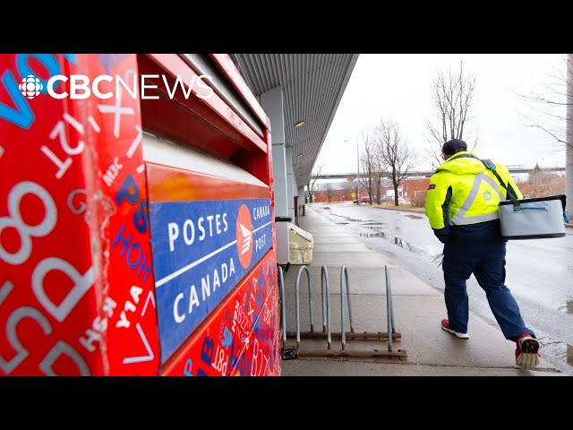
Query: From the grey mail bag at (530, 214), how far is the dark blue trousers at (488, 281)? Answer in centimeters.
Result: 53.7 centimeters
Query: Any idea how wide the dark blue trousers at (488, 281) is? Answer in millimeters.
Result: 485 millimeters
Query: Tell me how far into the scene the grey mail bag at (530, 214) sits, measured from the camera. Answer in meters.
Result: 2.471 meters
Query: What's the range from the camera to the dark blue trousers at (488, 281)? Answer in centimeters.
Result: 262.7 centimeters
